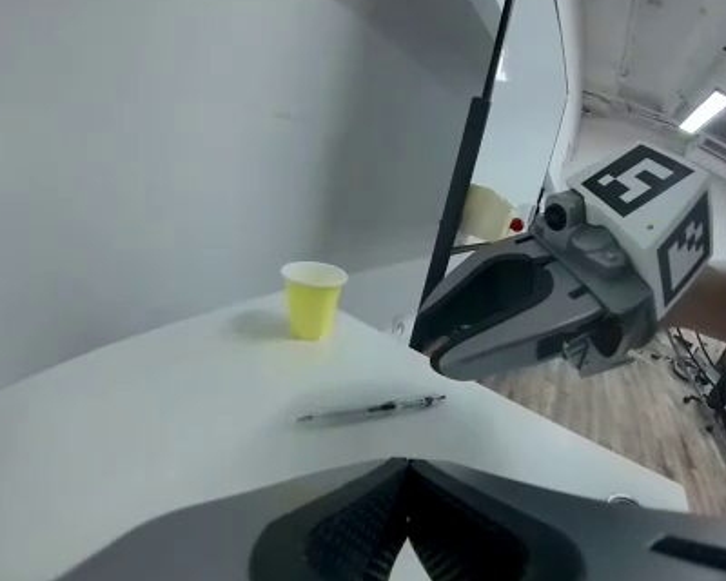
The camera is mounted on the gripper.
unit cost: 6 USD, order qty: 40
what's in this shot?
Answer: A white table by a wall with some small everyday items on it, plus a gray gripper with black-and-white markers at the right and another gripper's jaws at the bottom edge.
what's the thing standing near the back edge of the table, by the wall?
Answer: a yellow cup with a white rim
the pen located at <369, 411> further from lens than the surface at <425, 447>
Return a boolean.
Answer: true
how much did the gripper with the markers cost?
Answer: can't tell from a photo
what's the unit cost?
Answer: 6 USD
